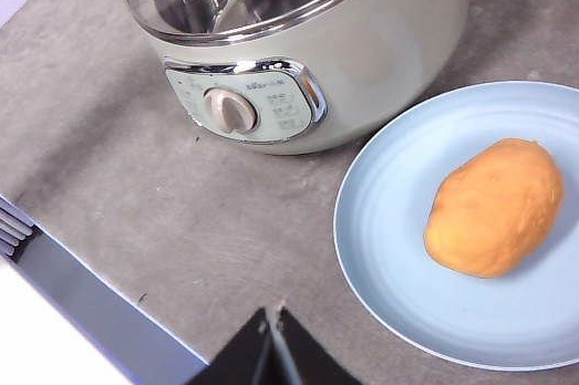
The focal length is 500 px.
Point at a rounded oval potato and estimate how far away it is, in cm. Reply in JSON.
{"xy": [496, 206], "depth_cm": 27.3}
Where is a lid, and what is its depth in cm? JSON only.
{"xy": [225, 3], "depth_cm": 45.7}
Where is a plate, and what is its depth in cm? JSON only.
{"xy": [547, 314], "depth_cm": 28.7}
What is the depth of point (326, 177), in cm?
39.7
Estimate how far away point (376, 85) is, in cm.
34.0
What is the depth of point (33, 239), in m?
1.62
